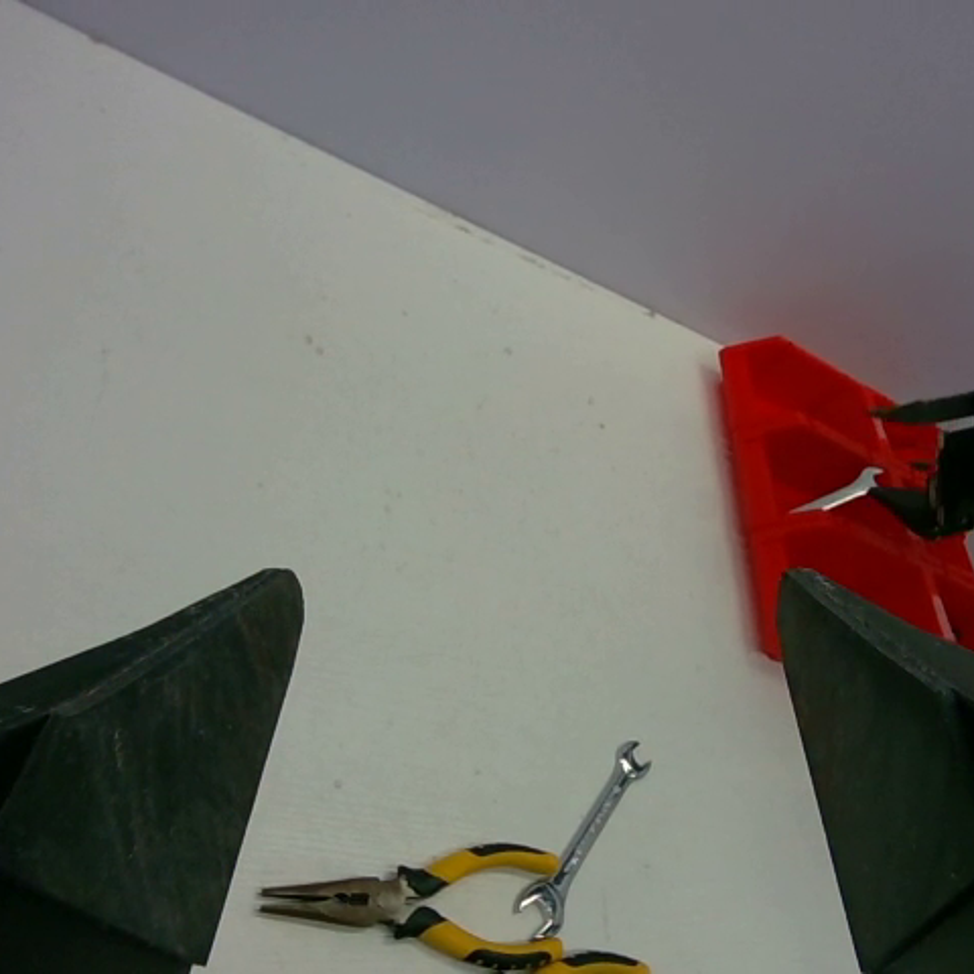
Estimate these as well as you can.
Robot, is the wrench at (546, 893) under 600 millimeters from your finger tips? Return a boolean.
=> True
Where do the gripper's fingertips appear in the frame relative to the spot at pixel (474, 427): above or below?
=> Below
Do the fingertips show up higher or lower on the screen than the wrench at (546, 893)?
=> Higher
